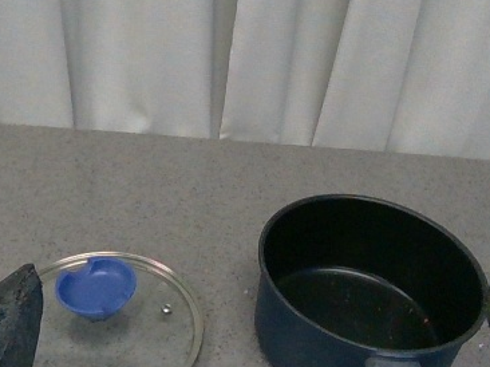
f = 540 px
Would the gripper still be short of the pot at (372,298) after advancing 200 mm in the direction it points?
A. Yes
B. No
A
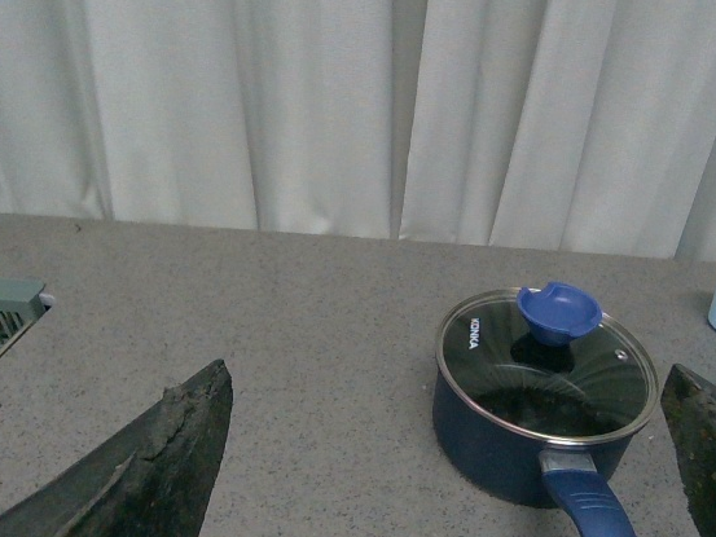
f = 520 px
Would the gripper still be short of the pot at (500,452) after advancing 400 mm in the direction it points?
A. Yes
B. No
B
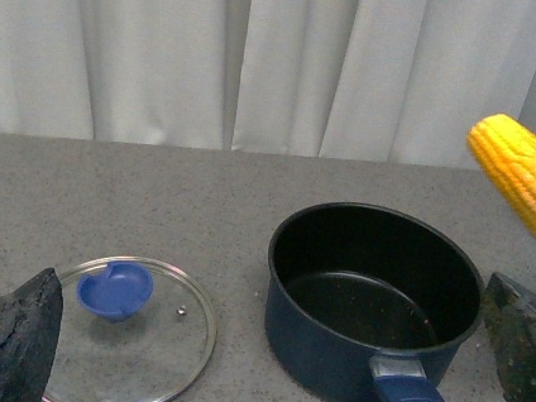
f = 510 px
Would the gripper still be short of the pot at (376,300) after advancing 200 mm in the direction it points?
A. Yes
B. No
A
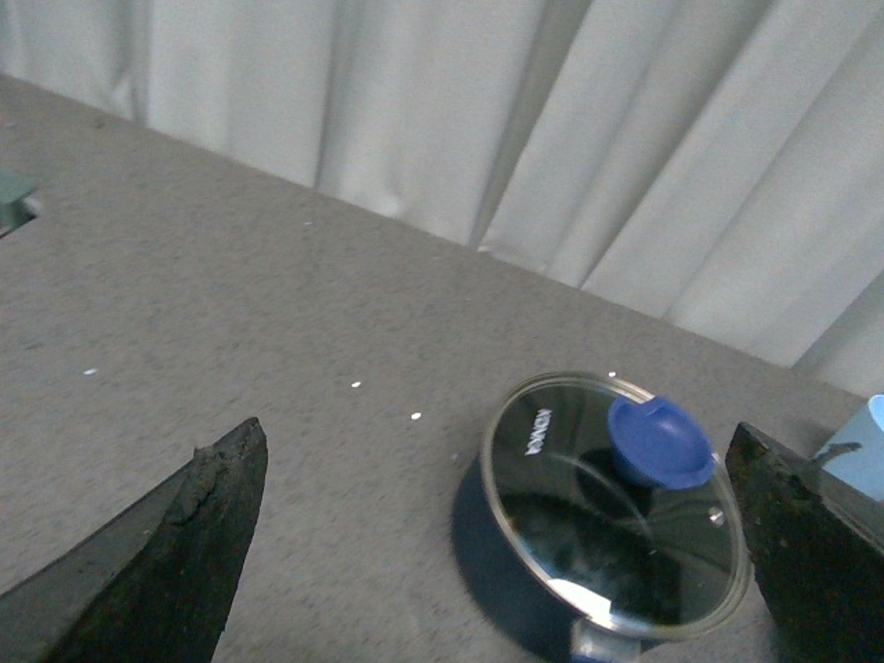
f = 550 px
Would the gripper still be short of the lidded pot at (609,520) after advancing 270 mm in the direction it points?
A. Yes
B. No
B
